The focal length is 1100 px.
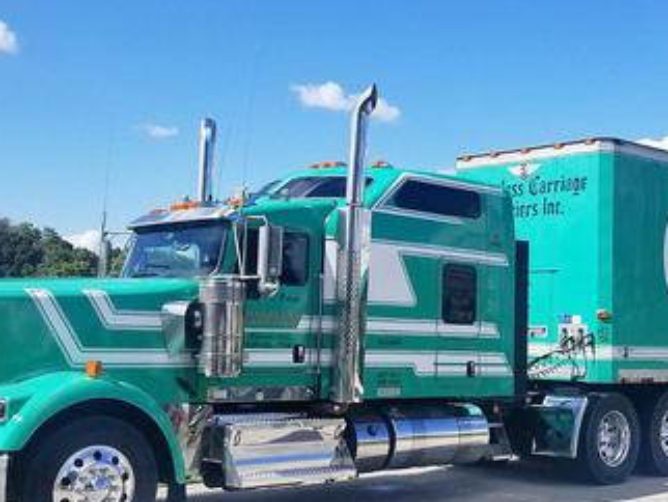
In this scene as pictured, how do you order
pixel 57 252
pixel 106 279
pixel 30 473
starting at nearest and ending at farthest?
pixel 30 473 → pixel 106 279 → pixel 57 252

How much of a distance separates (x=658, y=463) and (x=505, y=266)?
3481mm

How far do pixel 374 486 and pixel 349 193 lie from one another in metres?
3.84

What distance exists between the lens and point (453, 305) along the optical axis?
1101 centimetres

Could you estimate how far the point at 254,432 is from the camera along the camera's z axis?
9161mm

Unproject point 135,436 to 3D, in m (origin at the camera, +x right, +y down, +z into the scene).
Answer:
(-1.47, 1.39, 8.41)

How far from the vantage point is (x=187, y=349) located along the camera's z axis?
30.0ft

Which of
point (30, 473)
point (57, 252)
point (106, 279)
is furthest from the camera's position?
point (57, 252)

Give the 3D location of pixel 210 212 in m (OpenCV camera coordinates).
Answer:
(-1.05, -0.32, 9.64)

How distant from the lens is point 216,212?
956 cm

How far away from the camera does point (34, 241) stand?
2622 cm

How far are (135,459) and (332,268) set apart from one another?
259 centimetres

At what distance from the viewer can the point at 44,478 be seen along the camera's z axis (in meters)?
7.88

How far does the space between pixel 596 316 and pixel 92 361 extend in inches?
235

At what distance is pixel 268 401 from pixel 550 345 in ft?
13.8

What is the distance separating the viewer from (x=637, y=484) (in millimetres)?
12394

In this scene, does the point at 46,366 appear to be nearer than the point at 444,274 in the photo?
Yes

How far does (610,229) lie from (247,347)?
477 centimetres

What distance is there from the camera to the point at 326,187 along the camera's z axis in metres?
10.3

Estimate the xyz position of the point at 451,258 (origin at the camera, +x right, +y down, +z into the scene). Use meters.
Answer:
(1.18, 0.07, 10.97)

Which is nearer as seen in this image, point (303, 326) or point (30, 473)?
point (30, 473)

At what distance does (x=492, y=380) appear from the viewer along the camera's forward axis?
11.5m
